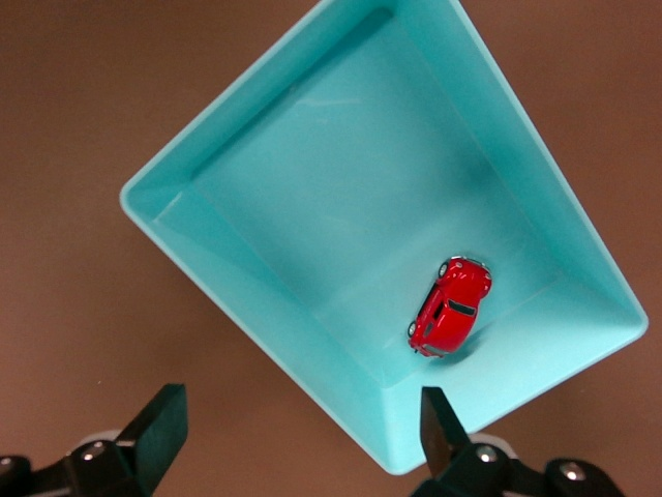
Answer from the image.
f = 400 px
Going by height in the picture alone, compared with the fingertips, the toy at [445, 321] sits higher.
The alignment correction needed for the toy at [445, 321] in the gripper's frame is 11.2 centimetres right and 2.6 centimetres down.
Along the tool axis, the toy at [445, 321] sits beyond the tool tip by 19.1 centimetres.
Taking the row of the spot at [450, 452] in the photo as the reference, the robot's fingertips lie above it.
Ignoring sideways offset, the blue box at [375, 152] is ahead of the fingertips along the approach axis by 20.4 centimetres.
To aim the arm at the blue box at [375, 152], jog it 5.0 centimetres right and 12.3 centimetres up.
